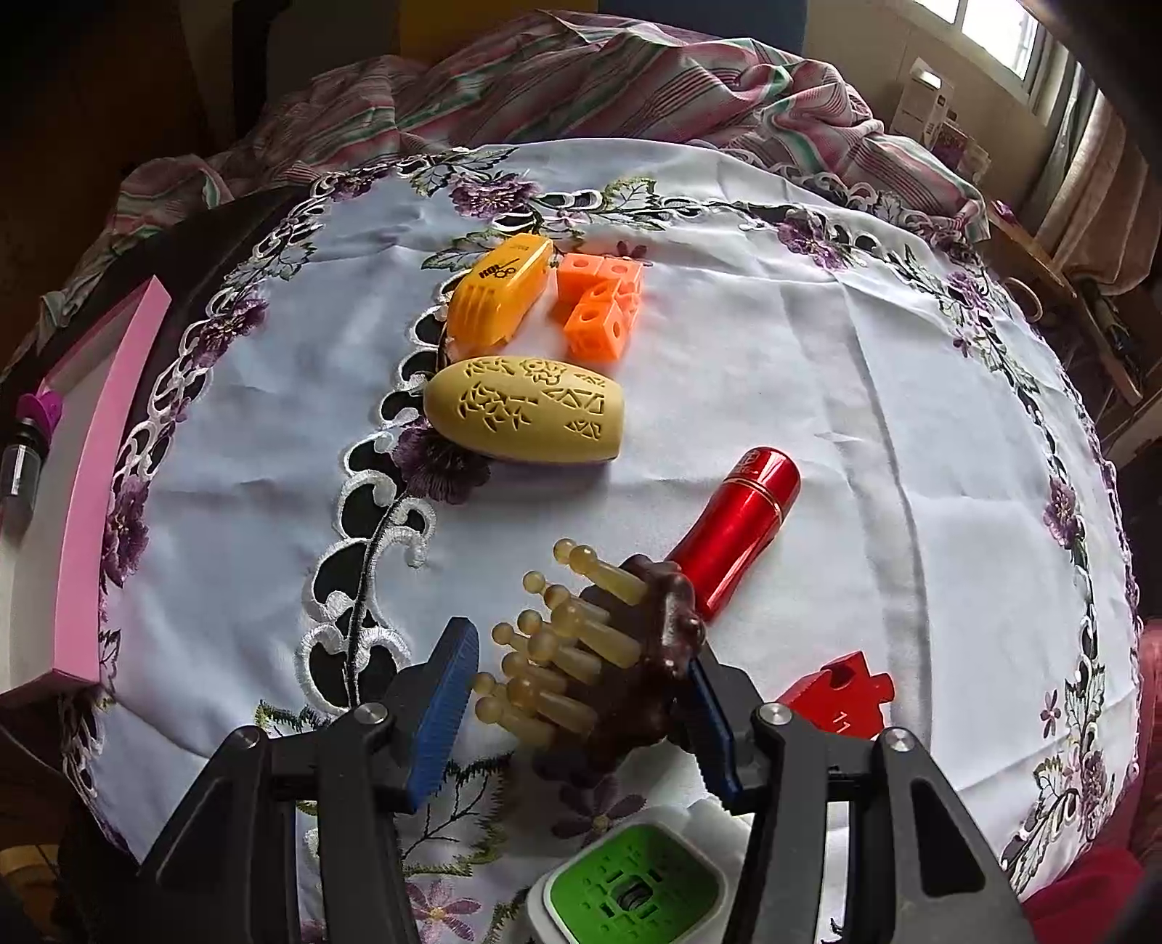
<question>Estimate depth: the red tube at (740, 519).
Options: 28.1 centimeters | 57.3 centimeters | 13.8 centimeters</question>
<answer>13.8 centimeters</answer>
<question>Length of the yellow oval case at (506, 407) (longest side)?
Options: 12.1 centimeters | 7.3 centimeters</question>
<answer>7.3 centimeters</answer>
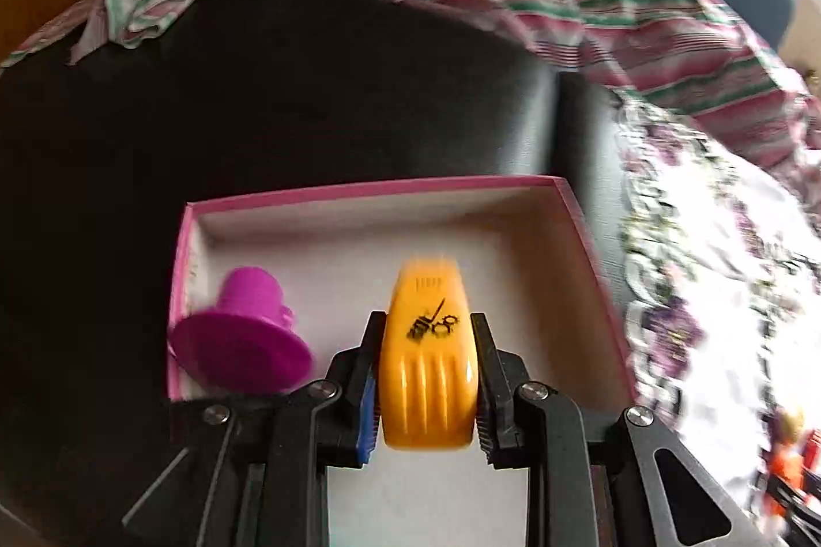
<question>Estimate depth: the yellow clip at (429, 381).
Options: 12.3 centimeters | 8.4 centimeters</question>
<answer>8.4 centimeters</answer>
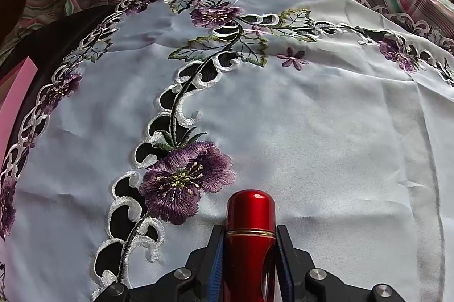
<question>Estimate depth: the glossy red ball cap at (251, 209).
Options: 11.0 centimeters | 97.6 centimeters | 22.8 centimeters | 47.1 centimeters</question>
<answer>11.0 centimeters</answer>
